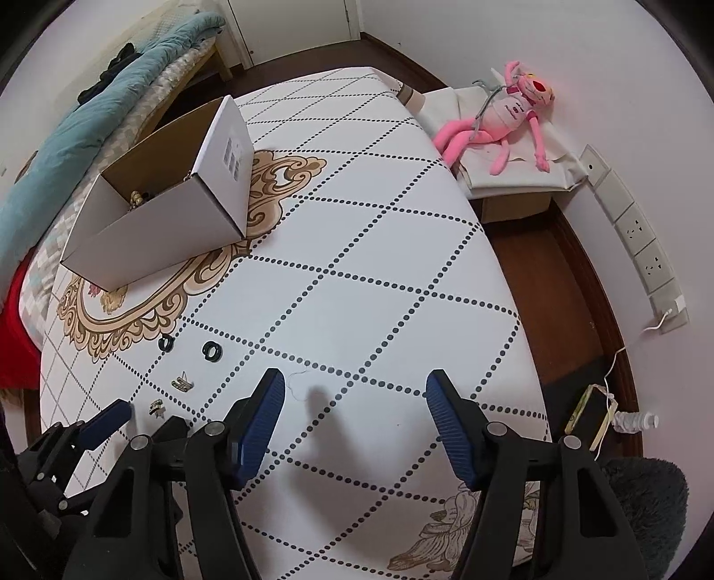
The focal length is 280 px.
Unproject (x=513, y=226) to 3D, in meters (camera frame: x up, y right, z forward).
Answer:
(0.211, 0.437, 0.650)

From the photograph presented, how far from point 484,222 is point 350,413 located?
588 mm

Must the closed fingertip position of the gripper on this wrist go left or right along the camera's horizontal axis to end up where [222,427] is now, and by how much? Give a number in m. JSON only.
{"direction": "left", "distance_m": 0.044}

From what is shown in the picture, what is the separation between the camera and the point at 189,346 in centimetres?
16.3

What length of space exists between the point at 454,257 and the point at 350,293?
68 mm

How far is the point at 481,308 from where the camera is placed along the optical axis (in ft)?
0.49

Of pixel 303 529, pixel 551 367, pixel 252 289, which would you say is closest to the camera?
pixel 303 529

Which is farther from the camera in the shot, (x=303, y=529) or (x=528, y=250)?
(x=528, y=250)

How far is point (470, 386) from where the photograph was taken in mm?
135

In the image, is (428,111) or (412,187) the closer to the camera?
(412,187)

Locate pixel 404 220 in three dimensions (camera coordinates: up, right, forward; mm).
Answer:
(55, 33, 176)

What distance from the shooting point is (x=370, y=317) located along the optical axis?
0.16m

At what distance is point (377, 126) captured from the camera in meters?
0.22

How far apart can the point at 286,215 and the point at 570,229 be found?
0.72m

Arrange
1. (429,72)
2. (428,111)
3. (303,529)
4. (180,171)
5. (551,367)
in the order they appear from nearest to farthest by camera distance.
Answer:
(303,529) → (180,171) → (551,367) → (428,111) → (429,72)

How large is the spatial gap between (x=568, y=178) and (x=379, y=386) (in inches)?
26.97

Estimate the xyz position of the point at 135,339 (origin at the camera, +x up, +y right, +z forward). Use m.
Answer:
(-0.030, -0.180, 0.172)

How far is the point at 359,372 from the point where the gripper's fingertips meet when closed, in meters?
0.02

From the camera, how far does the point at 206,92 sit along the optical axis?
1354mm

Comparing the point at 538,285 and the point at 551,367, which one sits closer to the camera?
the point at 551,367

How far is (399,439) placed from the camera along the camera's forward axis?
0.427 feet

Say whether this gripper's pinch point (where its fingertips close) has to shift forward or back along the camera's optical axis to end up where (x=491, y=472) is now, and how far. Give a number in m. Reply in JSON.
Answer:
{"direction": "back", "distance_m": 0.071}

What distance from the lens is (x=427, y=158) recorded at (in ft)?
0.64

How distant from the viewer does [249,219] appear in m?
0.20

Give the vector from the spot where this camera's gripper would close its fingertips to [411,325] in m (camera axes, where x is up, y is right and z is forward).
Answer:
(0.024, 0.030, 0.022)

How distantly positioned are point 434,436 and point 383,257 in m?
0.11

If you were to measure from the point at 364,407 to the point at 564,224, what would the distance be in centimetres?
74.9
